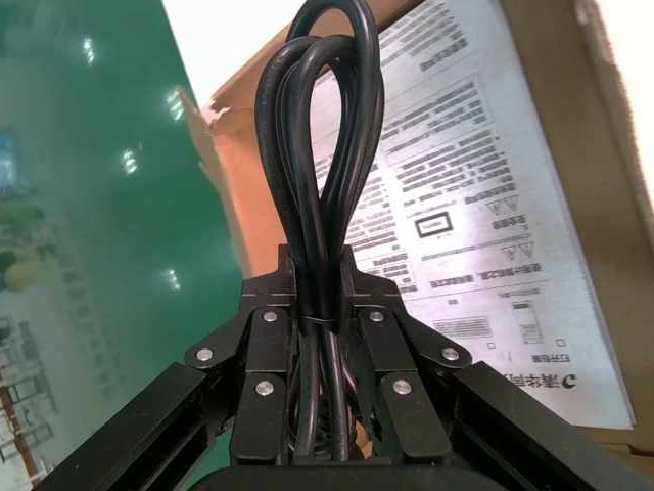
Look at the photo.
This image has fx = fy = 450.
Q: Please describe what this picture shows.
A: A black gripper is around a bundled black cable above an open cardboard box with a printed sheet in it, next to a shiny green floor.
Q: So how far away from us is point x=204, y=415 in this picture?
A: approx. 0.097 m
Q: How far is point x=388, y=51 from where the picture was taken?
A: approx. 0.234 m
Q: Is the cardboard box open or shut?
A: The cardboard box is open.
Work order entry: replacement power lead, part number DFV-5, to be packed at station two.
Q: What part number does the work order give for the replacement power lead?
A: The part number is DFV-5.
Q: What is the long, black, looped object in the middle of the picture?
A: It is a black cable.
